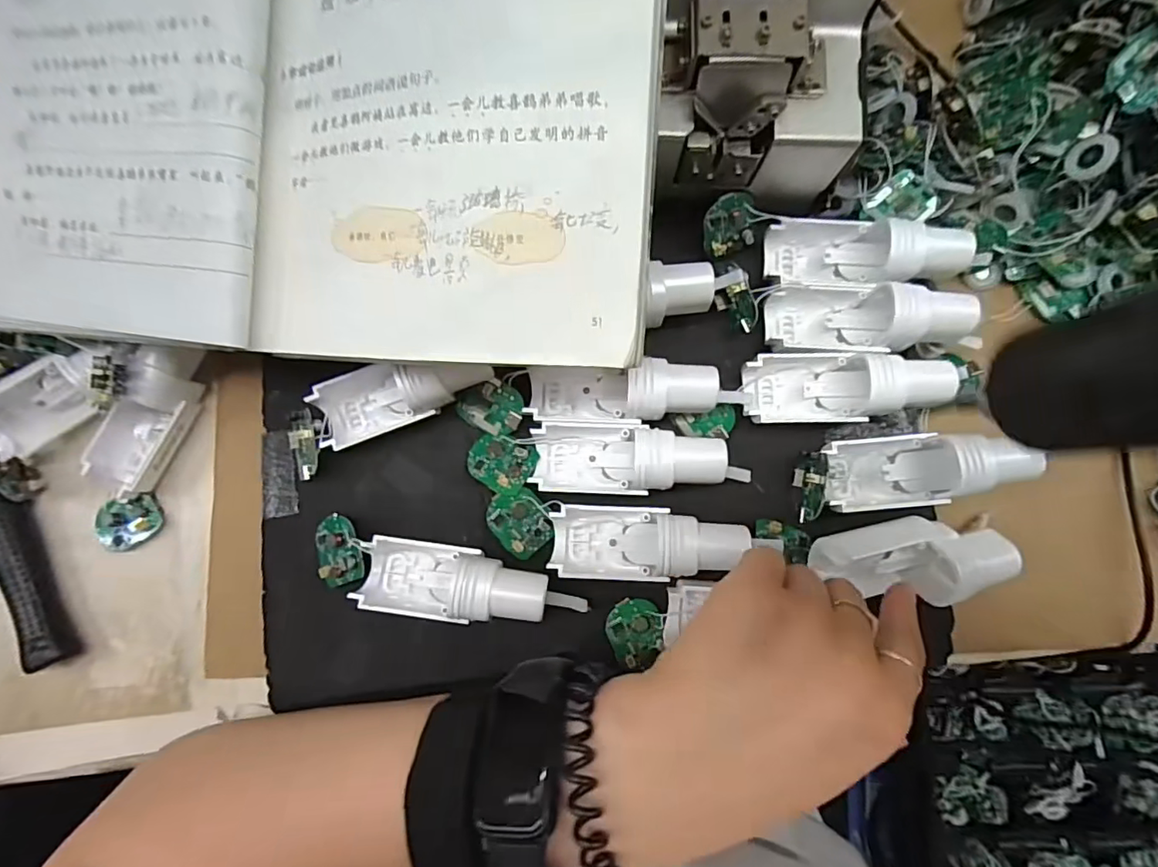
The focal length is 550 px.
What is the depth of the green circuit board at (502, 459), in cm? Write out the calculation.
Edge pixels: (466, 459), (538, 459)
True size ~ 3.7 cm
Size in the image = 538 - 466 = 72 px
Distance from the camera = focal length * true size / size in the image = 550 * 3.7 / 72 = 28.3 cm
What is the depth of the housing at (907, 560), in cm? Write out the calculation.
Edge pixels: (812, 545), (1021, 572)
True size ~ 9.7 cm
Size in the image = sqrt((1021 - 812)**2 + (572 - 545)**2) = 211 px
Distance from the camera = focal length * true size / size in the image = 550 * 9.7 / 211 = 25.3 cm
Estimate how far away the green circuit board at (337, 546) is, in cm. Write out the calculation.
Edge pixels: (334, 513), (344, 586)
True size ~ 3.7 cm
Size in the image = sqrt((344 - 334)**2 + (586 - 513)**2) = 74 px
Distance from the camera = focal length * true size / size in the image = 550 * 3.7 / 74 = 27.5 cm
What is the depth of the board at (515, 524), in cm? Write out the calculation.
Edge pixels: (497, 493), (539, 551)
True size ~ 3.6 cm
Size in the image = sqrt((539 - 497)**2 + (551 - 493)**2) = 72 px
Distance from the camera = focal length * true size / size in the image = 550 * 3.6 / 72 = 27.5 cm
